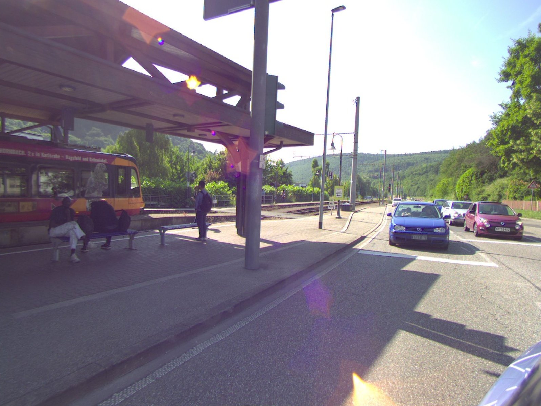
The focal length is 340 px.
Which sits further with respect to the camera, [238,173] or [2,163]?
[238,173]

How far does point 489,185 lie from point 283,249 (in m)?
70.8

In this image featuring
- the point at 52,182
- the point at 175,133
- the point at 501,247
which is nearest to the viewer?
the point at 175,133

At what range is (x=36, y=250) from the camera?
7218 mm

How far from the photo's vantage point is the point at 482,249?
10323mm

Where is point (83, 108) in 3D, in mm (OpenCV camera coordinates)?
(-3664, -1785, 6352)

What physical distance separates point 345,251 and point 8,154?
12.4 m

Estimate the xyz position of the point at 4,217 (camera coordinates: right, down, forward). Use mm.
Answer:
(-9873, 498, 11894)

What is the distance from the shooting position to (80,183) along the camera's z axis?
16733mm

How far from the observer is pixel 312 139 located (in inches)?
465

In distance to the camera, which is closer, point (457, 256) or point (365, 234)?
point (457, 256)

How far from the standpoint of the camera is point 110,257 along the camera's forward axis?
6807 mm

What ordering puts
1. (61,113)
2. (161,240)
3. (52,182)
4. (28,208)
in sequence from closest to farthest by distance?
1. (61,113)
2. (161,240)
3. (28,208)
4. (52,182)

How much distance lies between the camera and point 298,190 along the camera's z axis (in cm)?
5716

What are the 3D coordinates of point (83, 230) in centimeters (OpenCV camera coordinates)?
(-375, 54, 653)

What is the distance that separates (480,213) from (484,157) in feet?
205

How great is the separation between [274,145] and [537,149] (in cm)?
2107

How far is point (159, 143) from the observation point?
33.5 m

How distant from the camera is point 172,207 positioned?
88.1 feet

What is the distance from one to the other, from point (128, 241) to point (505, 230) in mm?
14220

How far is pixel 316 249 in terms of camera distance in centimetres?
870

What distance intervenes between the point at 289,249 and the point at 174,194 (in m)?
20.9
